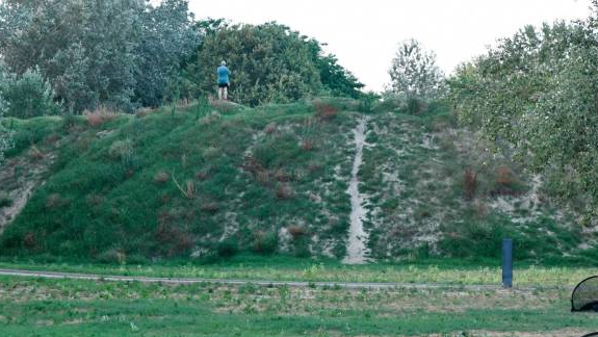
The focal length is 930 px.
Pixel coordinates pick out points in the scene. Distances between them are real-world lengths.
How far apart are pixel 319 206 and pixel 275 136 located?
7.46 m

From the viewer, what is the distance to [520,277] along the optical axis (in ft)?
107

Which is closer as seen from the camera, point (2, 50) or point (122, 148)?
point (122, 148)

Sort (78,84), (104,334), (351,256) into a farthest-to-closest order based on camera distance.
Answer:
1. (78,84)
2. (351,256)
3. (104,334)

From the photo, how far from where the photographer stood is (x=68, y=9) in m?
73.8

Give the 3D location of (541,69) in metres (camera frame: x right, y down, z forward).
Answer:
(7.90, -3.24, 30.32)

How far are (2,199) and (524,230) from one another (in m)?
28.3

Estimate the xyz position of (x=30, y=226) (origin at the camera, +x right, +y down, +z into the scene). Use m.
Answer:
(-14.01, 3.01, 48.40)

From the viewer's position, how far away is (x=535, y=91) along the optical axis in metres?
31.5

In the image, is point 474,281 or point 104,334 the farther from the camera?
point 474,281

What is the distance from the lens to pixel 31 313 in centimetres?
2161

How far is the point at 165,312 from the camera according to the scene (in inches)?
847

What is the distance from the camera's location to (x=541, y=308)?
75.6 ft

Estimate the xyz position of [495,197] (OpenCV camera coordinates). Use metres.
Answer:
(10.34, 1.51, 48.88)

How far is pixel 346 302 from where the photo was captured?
78.1 feet

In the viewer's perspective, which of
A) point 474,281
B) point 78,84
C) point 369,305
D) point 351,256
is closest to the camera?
point 369,305

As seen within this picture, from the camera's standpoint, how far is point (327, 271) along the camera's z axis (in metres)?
35.8

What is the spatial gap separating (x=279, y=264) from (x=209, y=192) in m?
10.1

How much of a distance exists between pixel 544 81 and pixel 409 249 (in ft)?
52.6

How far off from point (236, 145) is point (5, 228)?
13733 mm

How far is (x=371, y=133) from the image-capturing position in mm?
55405

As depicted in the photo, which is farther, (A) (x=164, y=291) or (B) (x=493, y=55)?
(B) (x=493, y=55)

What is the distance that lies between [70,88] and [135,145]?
20.9m
